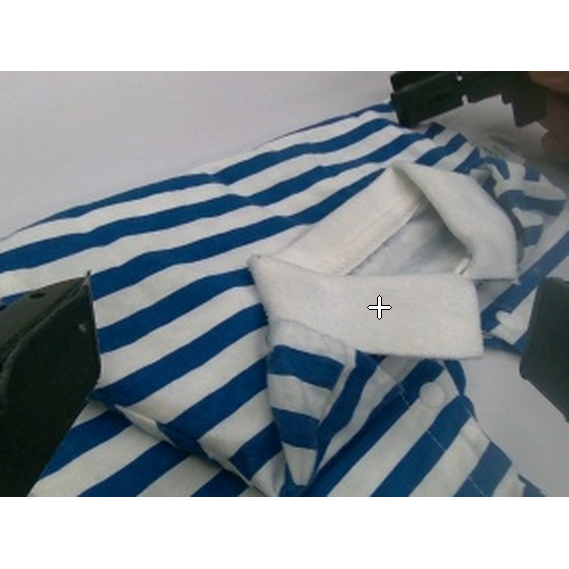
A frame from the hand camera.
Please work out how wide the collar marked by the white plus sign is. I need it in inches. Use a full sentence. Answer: The physical width of the collar marked by the white plus sign comes out to 4.3 inches.
